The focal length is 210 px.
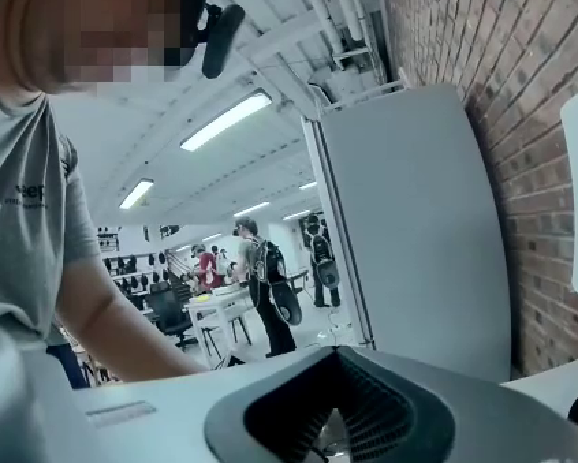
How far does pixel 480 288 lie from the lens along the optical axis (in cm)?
44.8

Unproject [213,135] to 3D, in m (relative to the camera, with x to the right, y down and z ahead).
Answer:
(-0.871, -1.066, 2.277)

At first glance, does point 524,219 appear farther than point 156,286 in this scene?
No

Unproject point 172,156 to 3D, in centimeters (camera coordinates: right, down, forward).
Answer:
(-182.8, -115.8, 310.6)

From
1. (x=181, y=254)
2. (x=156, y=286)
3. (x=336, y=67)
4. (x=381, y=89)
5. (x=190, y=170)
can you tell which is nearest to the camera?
(x=381, y=89)

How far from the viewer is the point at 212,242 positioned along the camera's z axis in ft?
14.724

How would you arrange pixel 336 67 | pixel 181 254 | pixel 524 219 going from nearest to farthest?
1. pixel 524 219
2. pixel 336 67
3. pixel 181 254

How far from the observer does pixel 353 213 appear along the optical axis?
64.2 centimetres

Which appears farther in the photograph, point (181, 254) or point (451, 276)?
point (181, 254)

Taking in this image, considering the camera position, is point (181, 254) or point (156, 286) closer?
point (156, 286)

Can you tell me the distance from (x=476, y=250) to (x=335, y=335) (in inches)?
81.37

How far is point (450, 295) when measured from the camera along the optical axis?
0.495 meters

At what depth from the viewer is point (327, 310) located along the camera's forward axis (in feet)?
10.262

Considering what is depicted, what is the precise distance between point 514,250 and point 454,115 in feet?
1.643

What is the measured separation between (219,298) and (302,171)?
2.977 m

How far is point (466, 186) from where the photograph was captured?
1.544ft

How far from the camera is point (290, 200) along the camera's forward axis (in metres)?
4.347

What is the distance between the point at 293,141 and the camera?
3.518 meters

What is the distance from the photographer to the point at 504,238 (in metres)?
0.458

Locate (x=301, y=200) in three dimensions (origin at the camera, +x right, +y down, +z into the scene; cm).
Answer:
(24.0, -64.6, 425.6)

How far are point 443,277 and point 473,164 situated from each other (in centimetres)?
37.4

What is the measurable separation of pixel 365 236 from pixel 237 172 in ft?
13.058

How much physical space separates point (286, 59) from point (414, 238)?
2198 millimetres
